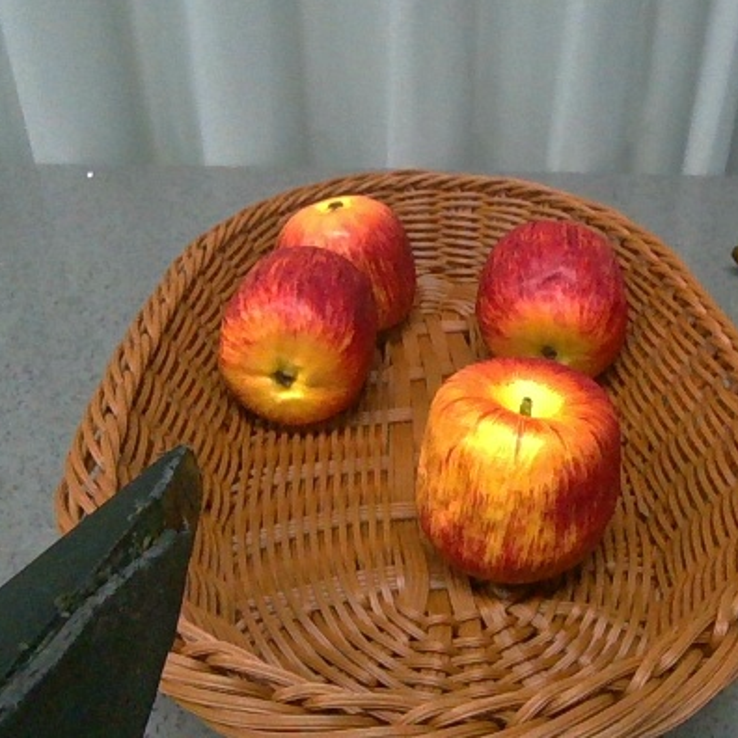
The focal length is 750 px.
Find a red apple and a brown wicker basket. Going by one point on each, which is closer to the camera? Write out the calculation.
Red apple: at (552, 282), depth ~ 31.7 cm
Brown wicker basket: at (325, 625), depth ~ 23.9 cm
Compare the depths: 23.9 < 31.7
Answer: brown wicker basket
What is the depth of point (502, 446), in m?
0.22
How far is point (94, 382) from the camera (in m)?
0.37
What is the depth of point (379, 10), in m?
0.59
